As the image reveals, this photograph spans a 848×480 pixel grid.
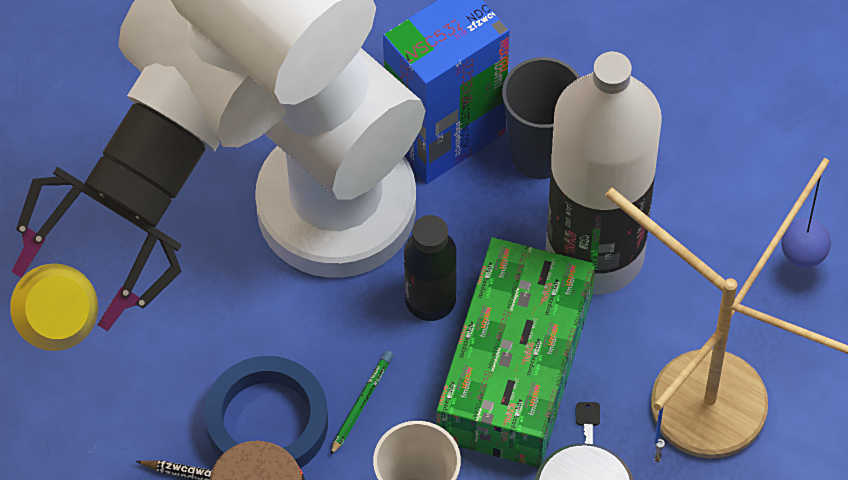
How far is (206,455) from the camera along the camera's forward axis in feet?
8.84

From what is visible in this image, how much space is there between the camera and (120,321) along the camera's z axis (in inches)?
108.43

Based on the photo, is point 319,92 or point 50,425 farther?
point 50,425

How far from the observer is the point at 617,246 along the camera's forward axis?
269.0 cm

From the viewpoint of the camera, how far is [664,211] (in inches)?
110.38

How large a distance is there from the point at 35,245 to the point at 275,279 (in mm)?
330

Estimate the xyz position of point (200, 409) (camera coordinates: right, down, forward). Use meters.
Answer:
(-0.193, 0.146, 2.714)

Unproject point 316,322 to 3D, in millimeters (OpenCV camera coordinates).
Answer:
(-94, 72, 2753)

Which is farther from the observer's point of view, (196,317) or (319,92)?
(196,317)

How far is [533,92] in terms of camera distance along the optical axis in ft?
9.15

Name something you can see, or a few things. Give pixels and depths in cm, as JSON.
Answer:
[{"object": "cup", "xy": [54, 307], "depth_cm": 246.1}]

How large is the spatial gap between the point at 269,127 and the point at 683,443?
455mm

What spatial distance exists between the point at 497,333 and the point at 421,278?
0.08 metres

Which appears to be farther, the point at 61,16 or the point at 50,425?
the point at 61,16

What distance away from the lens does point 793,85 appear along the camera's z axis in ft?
9.40

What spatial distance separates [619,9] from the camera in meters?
2.90

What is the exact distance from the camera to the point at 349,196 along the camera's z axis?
104.24 inches

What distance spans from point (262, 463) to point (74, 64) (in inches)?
19.92
